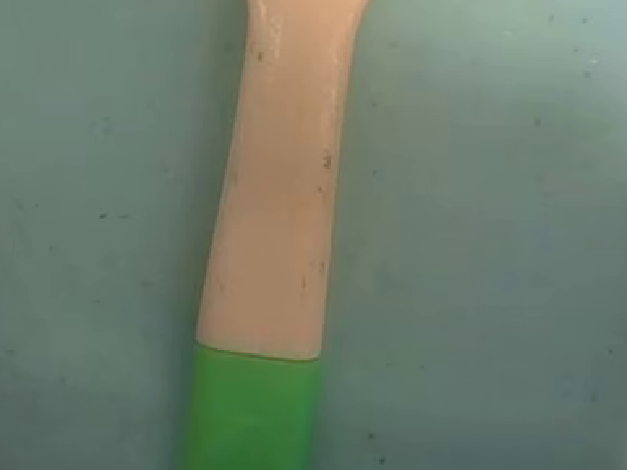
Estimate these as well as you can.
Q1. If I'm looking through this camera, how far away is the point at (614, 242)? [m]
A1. 0.121 metres.

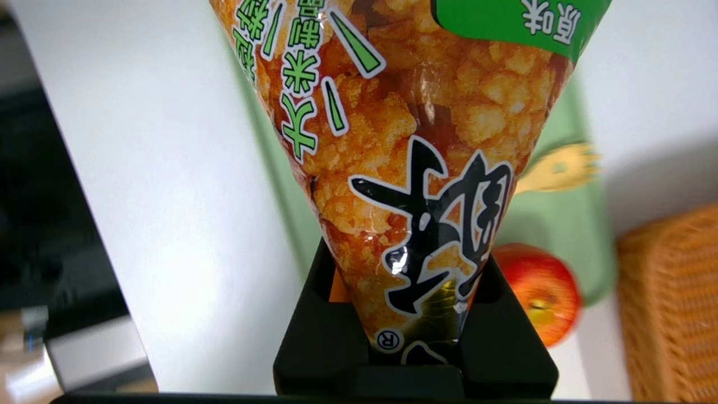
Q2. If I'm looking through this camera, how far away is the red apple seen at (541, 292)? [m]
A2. 0.267 metres.

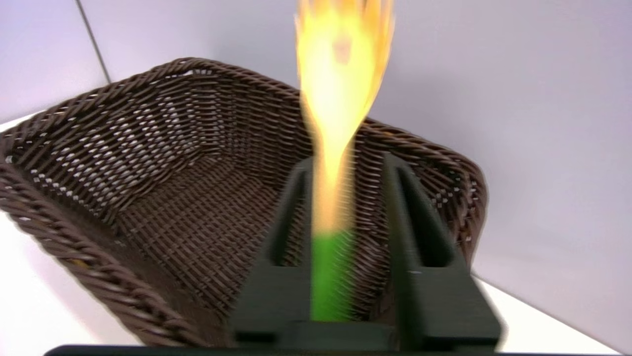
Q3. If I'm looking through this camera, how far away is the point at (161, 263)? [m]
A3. 0.273 metres.

